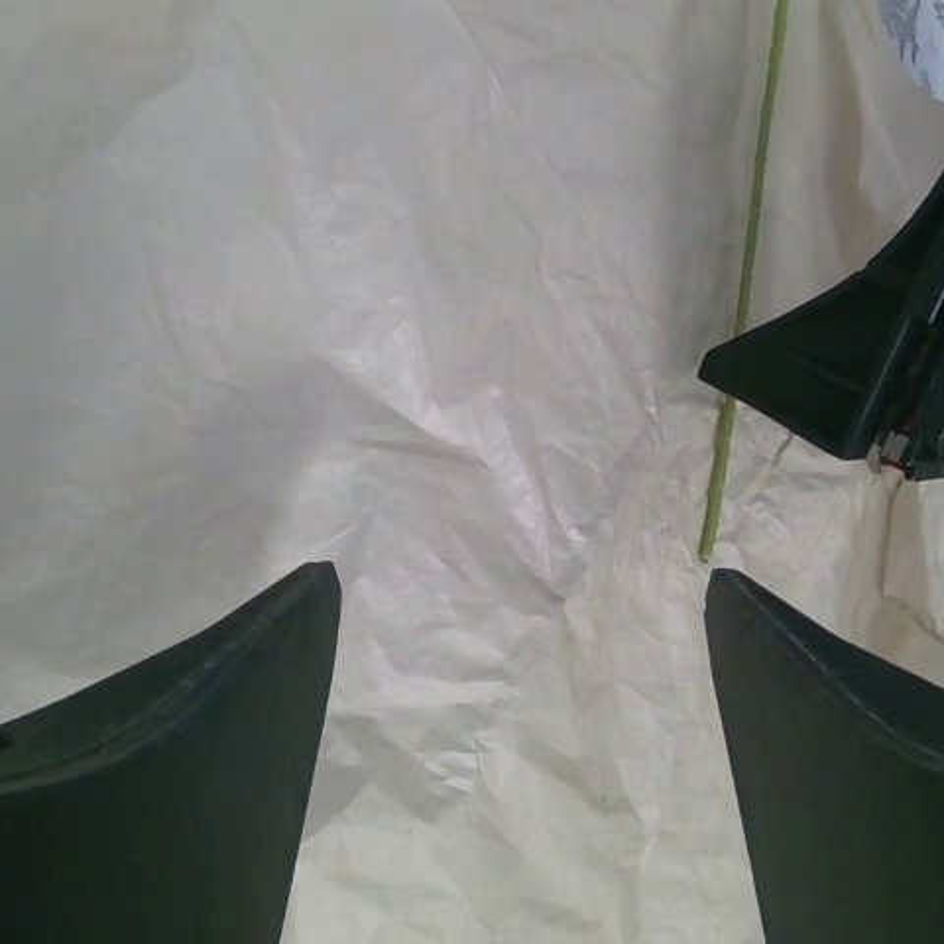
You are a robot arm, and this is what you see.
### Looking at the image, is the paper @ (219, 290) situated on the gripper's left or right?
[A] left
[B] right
A

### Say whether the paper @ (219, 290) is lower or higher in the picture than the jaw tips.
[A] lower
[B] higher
B

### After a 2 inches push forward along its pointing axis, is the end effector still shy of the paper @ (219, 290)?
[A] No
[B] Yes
B

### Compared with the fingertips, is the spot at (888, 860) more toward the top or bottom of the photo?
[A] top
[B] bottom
B

